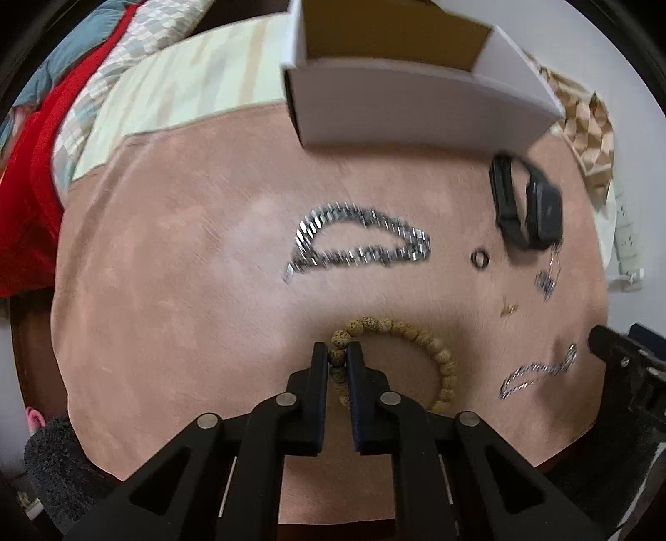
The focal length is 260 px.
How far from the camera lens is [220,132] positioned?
0.513 ft

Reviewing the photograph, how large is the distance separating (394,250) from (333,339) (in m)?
0.062

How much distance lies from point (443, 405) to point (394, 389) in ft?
0.113

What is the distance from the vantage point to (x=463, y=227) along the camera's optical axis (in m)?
0.150

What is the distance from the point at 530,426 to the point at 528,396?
0.031 meters

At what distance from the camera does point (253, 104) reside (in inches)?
6.29

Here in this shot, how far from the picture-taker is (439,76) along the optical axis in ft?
0.288

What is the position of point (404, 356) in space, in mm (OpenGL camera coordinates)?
(40, -43, -141)

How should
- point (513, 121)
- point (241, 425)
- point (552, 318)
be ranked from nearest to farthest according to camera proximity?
point (241, 425), point (513, 121), point (552, 318)

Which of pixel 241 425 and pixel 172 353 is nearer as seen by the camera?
pixel 241 425

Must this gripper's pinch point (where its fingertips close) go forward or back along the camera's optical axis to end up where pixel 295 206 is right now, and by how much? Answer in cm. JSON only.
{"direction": "forward", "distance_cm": 1.9}

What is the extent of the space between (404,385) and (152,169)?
0.792 feet

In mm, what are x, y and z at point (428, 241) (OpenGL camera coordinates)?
(58, 25, -148)

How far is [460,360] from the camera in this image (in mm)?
141

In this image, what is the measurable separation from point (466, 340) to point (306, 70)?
174 millimetres

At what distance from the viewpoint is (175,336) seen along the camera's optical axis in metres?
0.140

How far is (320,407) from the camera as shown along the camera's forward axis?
0.073m

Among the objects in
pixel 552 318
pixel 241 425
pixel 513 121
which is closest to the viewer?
pixel 241 425

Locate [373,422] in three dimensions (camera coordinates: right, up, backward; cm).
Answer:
(1.1, -4.1, -6.7)

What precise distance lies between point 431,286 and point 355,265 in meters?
0.048

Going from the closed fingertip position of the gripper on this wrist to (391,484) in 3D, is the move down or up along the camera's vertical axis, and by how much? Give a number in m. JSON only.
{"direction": "down", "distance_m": 0.102}

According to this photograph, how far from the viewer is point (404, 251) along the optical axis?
0.482ft

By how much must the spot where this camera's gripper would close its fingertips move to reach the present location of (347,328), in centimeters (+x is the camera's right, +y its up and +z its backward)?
(0.7, 0.9, -1.0)

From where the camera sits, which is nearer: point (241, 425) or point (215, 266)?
point (241, 425)

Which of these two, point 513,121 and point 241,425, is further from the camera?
point 513,121

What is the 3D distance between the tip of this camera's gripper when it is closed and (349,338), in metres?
0.011

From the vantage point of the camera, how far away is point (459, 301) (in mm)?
145
